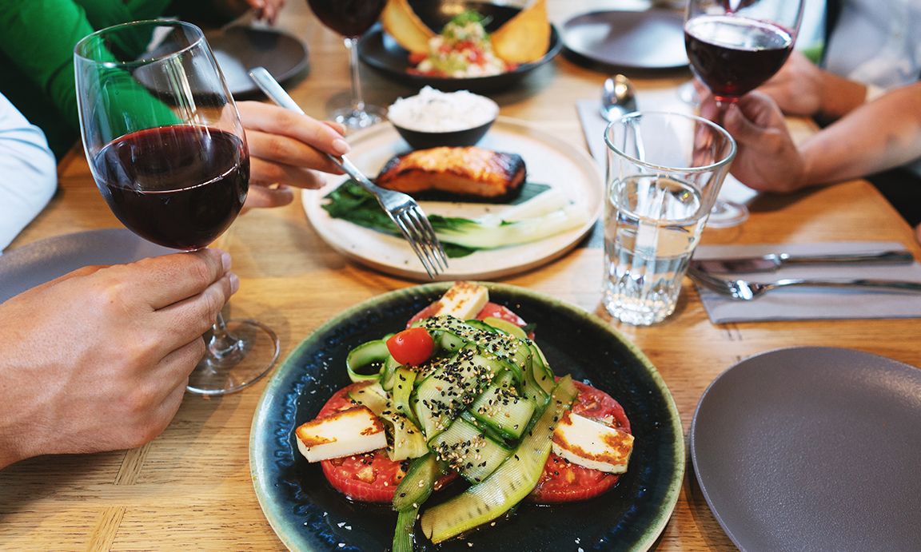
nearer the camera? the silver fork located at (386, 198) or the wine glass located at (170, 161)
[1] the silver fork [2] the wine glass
[2]
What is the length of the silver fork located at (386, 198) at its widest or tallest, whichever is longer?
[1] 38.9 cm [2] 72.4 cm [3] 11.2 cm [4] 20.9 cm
[4]
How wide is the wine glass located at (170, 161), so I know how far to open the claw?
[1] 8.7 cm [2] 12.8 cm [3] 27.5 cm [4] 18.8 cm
[1]
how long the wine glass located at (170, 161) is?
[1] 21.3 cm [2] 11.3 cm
[1]
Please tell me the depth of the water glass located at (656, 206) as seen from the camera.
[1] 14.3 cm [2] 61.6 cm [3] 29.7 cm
[2]
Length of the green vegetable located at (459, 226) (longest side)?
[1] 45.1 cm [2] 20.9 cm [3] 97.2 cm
[2]
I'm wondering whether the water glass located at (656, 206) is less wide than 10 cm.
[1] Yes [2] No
[1]
